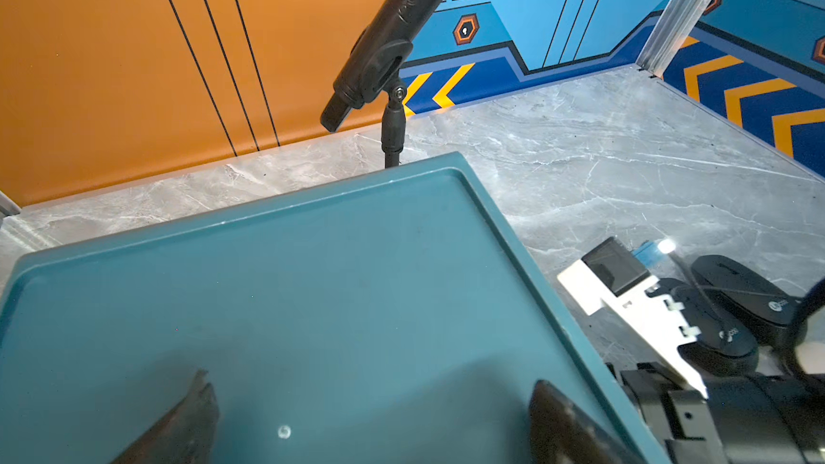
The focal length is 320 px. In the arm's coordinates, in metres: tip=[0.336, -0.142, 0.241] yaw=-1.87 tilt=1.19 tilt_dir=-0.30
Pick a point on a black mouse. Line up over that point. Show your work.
Black mouse: at (724, 351)
Spot straight below the gripper: (376, 408)
Offset right in the picture ≈ 0.318 m
Offset up in the picture ≈ 0.080 m
Picture right, in the arm's axes = (cos(yaw), sin(yaw)) = (cos(-1.87), sin(-1.87)) = (-0.295, -0.956)
Picture up, in the arm's axes = (-sin(yaw), cos(yaw)) = (0.956, -0.295)
Move = offset right · picture right + offset up · picture up = 0.318 · (-0.295, -0.956) + 0.080 · (0.956, -0.295) = (-0.017, -0.328) m
Target = tip + move = (0.336, -0.142) + (-0.017, -0.328) = (0.319, -0.470) m
Distance to move = √((-0.017)² + (-0.328)²) = 0.328 m
Already lined up (within 0.02 m)? 0.328 ≥ 0.02, so no
